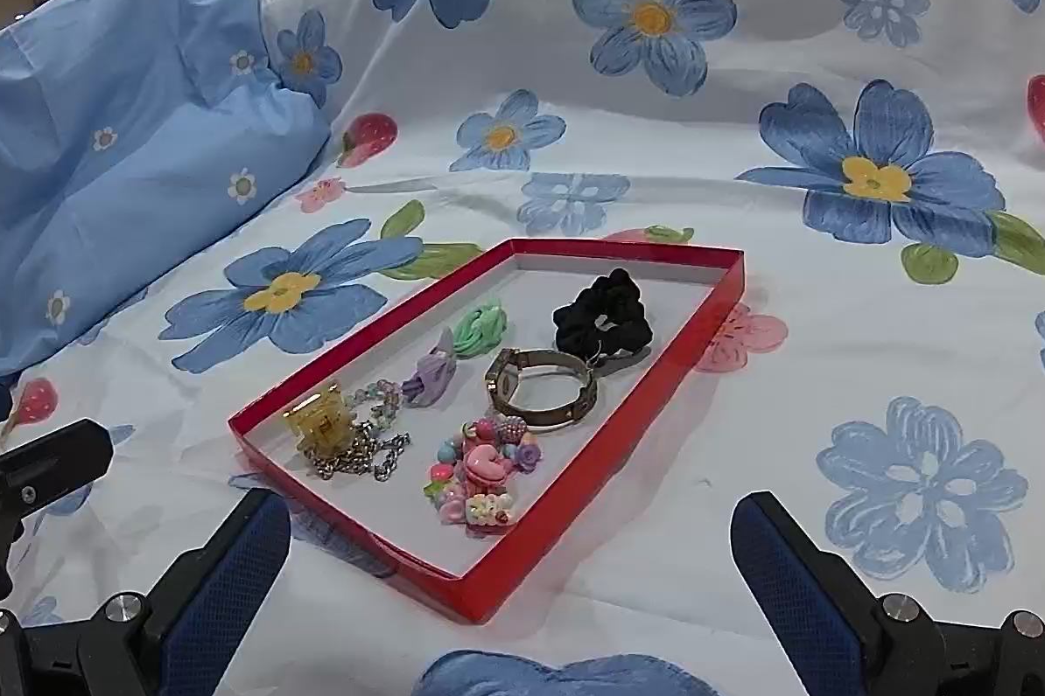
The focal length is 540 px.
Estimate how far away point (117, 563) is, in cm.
18.6
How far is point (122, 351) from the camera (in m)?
0.449
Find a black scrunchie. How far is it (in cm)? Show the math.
Location: (605, 324)
Edges: (555, 332), (643, 306)
Apparent size = sqrt((643 - 555)^2 + (332 - 306)^2) = 92 px
Real size ≈ 5.5 cm
Distance from the camera = focal length * real size / apparent size = 540 * 5.5 / 92 = 32.3 cm
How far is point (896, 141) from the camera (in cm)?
42.7
